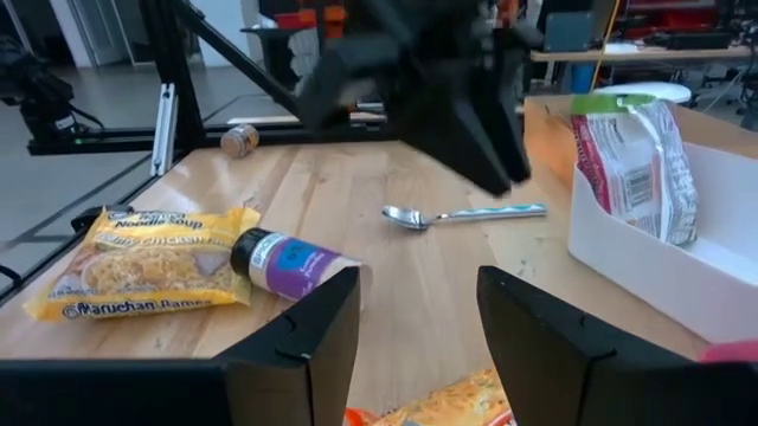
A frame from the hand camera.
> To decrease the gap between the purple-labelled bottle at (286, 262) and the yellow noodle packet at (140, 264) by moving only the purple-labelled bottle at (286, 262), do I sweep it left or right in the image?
left
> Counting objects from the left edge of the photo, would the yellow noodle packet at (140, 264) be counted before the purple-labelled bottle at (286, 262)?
yes
